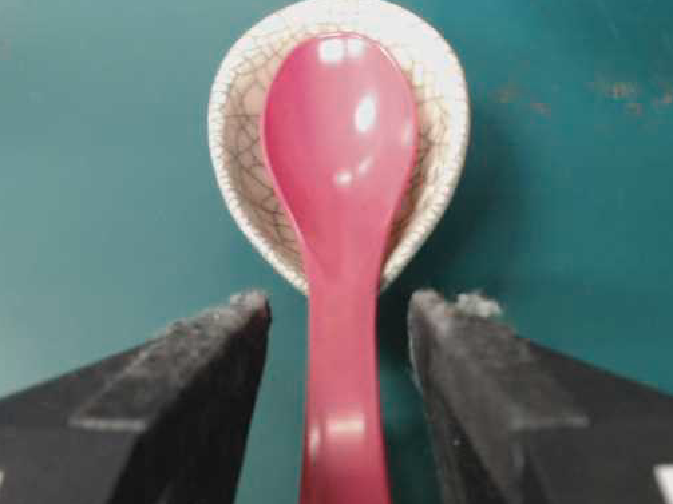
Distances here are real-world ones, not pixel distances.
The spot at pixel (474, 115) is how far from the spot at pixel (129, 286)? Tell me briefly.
About 4.2 inches apart.
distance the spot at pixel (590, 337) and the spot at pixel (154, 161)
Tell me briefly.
Straight line: 5.0 inches.
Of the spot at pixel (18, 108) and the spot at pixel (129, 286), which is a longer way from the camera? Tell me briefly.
The spot at pixel (18, 108) is more distant.
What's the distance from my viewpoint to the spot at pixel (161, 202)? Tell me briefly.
9.3 inches.
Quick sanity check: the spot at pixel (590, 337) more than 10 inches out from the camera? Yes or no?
No.
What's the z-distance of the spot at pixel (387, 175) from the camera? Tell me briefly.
The spot at pixel (387, 175) sits about 7.9 inches away.
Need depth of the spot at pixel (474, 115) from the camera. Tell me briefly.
Looks like 9.7 inches.
